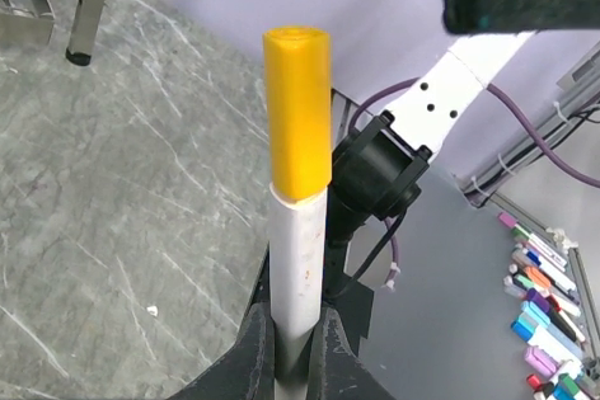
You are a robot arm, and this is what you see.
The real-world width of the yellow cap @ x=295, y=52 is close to 1cm.
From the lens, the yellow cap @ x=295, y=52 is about 8cm away.
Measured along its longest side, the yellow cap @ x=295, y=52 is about 3cm.
